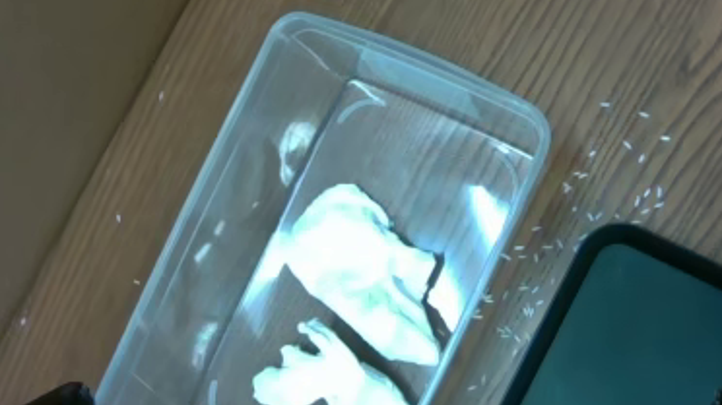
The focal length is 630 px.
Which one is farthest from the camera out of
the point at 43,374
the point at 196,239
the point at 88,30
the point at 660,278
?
the point at 43,374

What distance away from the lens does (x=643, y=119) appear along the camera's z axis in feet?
1.296

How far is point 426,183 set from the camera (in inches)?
17.49

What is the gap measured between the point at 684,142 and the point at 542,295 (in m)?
0.132

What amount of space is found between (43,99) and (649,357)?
0.458 m

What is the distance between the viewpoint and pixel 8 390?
564mm

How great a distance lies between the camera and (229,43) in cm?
52.2

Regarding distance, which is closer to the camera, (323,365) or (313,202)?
(323,365)

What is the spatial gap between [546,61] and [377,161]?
138 millimetres

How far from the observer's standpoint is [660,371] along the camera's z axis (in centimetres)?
37.0

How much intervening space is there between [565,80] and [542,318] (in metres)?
0.160

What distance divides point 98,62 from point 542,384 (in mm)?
407

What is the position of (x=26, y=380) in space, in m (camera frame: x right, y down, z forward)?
(-0.286, 0.153, 0.558)

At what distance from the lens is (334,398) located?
0.424 m

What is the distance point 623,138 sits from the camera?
398 millimetres

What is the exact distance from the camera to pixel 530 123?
0.324 meters

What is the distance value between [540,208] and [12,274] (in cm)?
43.5

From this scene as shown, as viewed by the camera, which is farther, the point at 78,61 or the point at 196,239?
the point at 78,61

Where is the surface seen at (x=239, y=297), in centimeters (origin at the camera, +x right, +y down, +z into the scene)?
(-9.0, 7.1, 48.2)

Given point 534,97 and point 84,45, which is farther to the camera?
point 84,45

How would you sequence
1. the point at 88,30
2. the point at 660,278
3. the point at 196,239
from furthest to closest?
the point at 88,30, the point at 196,239, the point at 660,278

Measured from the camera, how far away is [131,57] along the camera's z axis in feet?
1.731

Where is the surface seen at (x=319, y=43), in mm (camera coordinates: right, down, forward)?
(-26, -101, 400)
